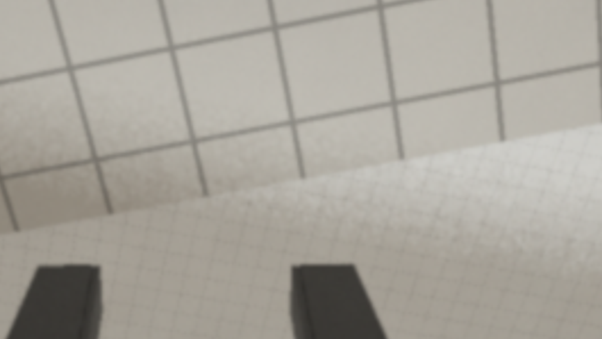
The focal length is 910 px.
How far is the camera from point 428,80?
13.21 inches

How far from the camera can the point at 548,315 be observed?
1.282 ft

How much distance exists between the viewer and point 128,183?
342 millimetres

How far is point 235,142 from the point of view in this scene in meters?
0.339

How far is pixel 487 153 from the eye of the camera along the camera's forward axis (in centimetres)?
35.4

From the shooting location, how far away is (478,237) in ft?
1.216

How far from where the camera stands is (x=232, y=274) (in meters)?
0.367
